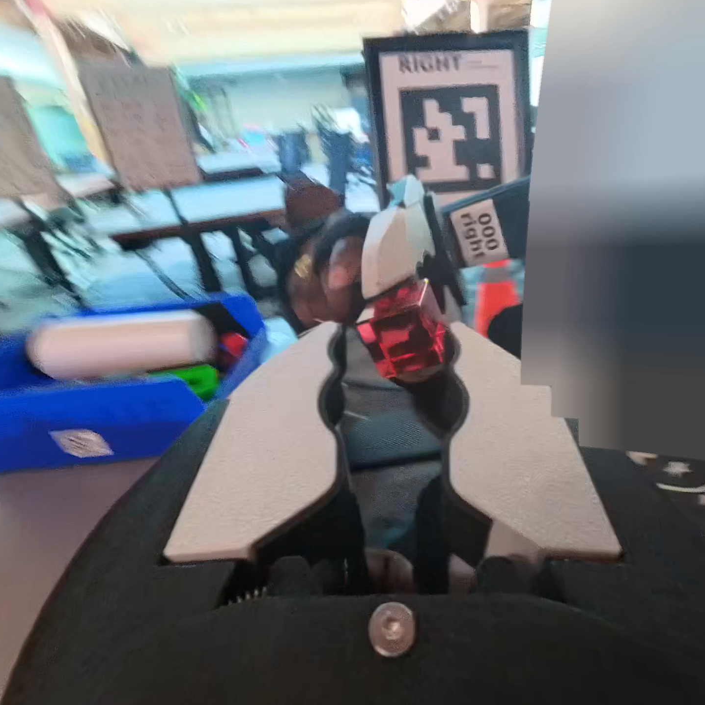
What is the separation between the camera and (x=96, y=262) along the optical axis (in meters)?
4.617

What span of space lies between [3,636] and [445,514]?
1.282 ft

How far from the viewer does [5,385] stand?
52.4 centimetres

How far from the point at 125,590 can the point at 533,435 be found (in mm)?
75

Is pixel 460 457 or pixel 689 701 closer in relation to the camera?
pixel 689 701

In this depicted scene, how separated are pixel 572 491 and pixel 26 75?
744.7cm

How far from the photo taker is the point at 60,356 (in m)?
0.513

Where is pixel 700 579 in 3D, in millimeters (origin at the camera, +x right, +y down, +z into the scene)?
(51, 33, 52)

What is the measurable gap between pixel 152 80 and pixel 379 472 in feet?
4.489

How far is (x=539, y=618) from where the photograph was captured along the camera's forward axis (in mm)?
47

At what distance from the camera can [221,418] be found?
9.2 cm

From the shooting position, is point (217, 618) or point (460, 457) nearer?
point (217, 618)

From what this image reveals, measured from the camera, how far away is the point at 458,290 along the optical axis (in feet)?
0.751

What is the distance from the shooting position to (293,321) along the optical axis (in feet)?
0.790

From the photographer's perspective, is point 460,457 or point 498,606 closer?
point 498,606

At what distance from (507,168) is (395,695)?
67.0 centimetres

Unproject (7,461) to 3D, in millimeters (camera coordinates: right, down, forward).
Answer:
(-360, 117, 469)

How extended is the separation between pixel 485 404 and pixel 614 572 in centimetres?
4.0

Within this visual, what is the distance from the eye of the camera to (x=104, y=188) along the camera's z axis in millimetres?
4430

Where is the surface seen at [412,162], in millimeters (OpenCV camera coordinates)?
(97, -283, 587)

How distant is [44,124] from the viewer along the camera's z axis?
5489 millimetres
